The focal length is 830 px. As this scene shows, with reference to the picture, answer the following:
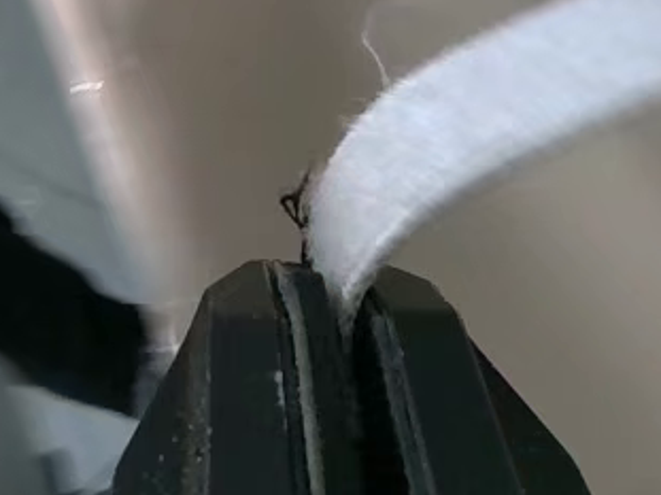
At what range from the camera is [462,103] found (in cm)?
7.2

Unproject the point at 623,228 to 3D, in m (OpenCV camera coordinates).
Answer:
(0.047, -0.003, 0.143)

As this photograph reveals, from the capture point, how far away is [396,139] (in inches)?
2.93

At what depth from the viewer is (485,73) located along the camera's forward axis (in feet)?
0.234

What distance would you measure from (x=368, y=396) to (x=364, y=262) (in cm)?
1.2

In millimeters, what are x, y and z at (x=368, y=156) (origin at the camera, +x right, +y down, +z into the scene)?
(3, -8, 76)

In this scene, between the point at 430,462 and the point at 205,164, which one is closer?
the point at 430,462

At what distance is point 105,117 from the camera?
0.822 feet

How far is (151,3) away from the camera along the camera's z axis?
0.250m

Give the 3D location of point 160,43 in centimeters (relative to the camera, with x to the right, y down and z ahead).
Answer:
(-5.1, -6.0, 24.2)

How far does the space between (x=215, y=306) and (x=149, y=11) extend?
19.8 centimetres

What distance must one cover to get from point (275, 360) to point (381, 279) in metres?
0.015

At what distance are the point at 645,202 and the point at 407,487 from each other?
0.095 meters

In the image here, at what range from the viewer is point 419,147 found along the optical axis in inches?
2.87

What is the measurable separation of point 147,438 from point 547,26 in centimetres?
4.6

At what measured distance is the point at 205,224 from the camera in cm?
20.5

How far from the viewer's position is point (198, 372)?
67mm

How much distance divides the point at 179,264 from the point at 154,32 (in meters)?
0.080

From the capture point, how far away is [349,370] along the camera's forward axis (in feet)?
0.238
